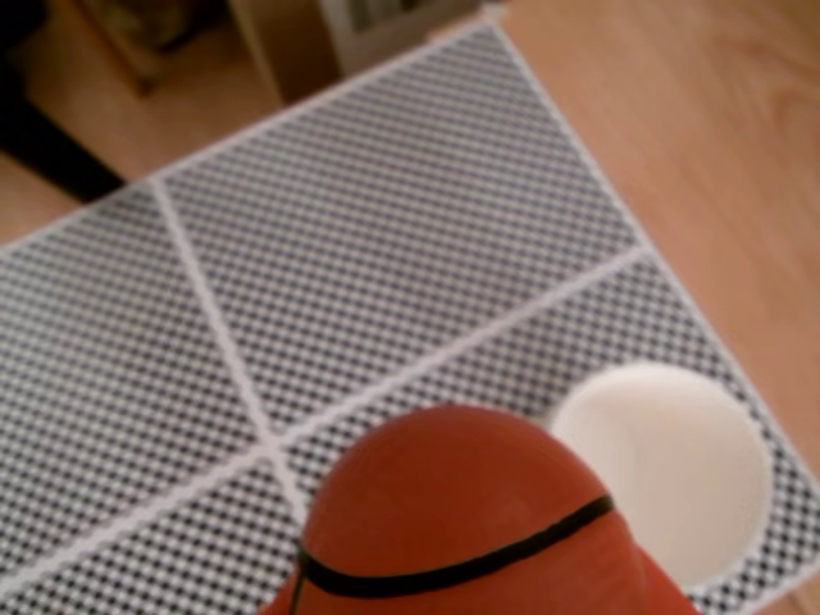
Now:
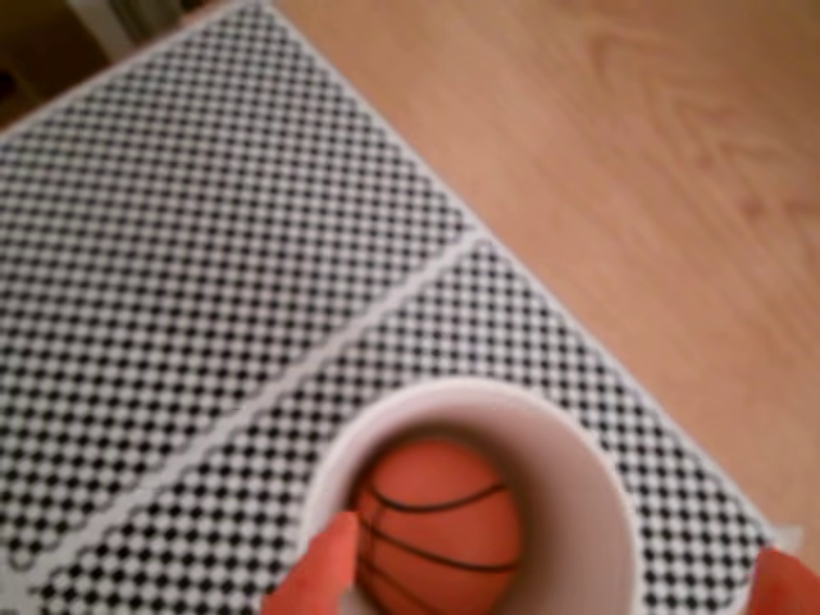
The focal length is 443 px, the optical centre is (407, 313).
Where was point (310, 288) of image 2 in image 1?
[501, 272]
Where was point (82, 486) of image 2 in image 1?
[327, 383]
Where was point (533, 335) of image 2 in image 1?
[676, 340]
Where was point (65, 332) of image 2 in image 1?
[325, 274]
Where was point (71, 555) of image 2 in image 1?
[314, 428]
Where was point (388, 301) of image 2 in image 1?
[559, 291]
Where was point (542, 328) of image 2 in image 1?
[685, 337]
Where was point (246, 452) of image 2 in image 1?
[440, 384]
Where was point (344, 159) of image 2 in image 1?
[542, 171]
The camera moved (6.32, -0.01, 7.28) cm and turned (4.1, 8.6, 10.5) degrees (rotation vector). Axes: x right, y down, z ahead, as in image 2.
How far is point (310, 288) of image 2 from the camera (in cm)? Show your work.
Same point in image 1: (501, 272)
Lens distortion: small
Without the rotation = (501, 272) rotated by (-4.1, -8.6, -10.5) degrees = (427, 294)
Parallax in x = 427 - 310 = 117 px
Pixels from centre = 427 - 407 = 20 px
Depth = (focal length * move right - pixels from centre * move ahead) / parallax = (443 * 6.32 - 20 * 7.28) / 117 = (2799.76 - 145.6) / 117 = 2654.16 / 117 = 22.7 cm
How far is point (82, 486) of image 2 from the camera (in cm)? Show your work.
Same point in image 1: (327, 383)
Lens distortion: small
Without the rotation = (327, 383) rotated by (-4.1, -8.6, -10.5) degrees = (273, 440)
Parallax in x = 273 - 82 = 191 px
Pixels from centre = 273 - 407 = -134 px
Depth = (focal length * move right - pixels from centre * move ahead) / parallax = (443 * 6.32 - (-134) * 7.28) / 191 = (2799.76 - (-975.52)) / 191 = 3775.28 / 191 = 19.8 cm
